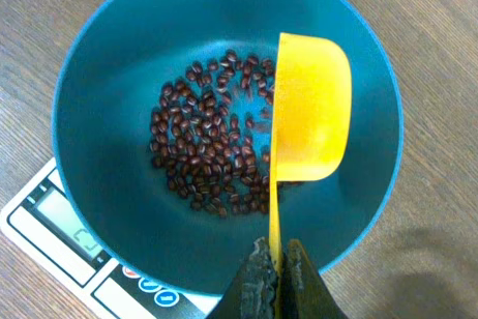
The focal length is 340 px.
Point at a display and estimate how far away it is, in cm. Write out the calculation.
Position in the image: (54, 206)
Endpoints: (43, 196), (98, 251)
Size in pixels = sqrt((98 - 43)^2 + (251 - 196)^2) = 78 px
Physical size: about 5.1 cm
Distance = focal length * physical size / size in pixels = 340 * 5.1 / 78 = 22.2 cm
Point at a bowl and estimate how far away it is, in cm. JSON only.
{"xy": [213, 3], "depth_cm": 19.6}
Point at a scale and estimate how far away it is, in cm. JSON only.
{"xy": [38, 220], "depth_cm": 21.8}
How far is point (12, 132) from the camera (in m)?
0.24
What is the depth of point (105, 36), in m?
0.17
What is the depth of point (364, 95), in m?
0.20
